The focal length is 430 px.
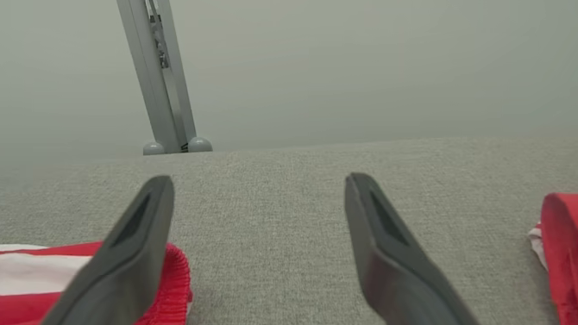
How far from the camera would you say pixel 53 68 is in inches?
25.10

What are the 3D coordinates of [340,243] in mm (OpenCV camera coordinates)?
(31, 48, 261)

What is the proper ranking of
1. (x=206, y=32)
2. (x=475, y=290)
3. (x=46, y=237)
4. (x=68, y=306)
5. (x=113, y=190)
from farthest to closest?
(x=206, y=32) → (x=113, y=190) → (x=46, y=237) → (x=475, y=290) → (x=68, y=306)

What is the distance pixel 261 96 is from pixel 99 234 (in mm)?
418

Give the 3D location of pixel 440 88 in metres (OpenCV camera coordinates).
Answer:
(0.220, -0.110, 0.638)

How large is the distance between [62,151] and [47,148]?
27 millimetres

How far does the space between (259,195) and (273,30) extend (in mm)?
360

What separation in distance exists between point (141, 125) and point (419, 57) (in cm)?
44.3

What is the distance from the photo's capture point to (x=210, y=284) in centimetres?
23.4

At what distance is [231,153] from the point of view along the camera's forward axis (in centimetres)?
38.7

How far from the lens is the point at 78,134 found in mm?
697

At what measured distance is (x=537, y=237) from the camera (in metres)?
0.25

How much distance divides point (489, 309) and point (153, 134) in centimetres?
59.2

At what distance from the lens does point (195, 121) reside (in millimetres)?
692

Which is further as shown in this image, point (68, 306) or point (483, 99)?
point (483, 99)

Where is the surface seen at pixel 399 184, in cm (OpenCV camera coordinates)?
(8.1, 1.5, 32.2)

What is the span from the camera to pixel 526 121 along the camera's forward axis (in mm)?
656

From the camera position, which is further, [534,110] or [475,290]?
[534,110]

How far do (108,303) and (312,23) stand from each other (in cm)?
57.5

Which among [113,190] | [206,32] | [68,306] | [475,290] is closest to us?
[68,306]

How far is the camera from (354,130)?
2.234 feet

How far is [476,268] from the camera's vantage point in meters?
0.24
